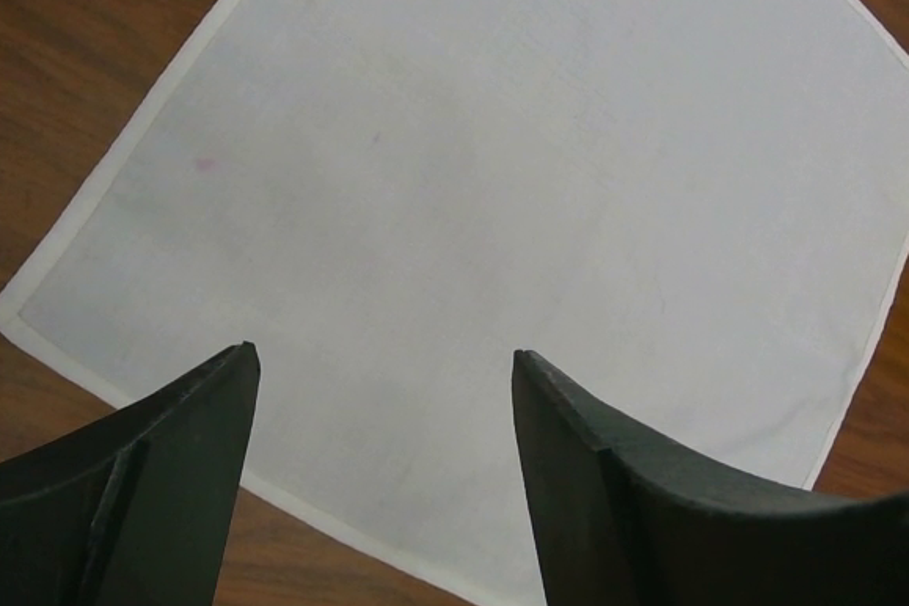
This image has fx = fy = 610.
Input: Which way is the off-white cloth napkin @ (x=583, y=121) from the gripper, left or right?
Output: right
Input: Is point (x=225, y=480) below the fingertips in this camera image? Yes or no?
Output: yes
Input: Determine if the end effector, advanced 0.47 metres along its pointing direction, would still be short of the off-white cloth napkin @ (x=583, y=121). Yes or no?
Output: no
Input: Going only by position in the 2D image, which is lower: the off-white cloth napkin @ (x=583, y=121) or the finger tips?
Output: the finger tips
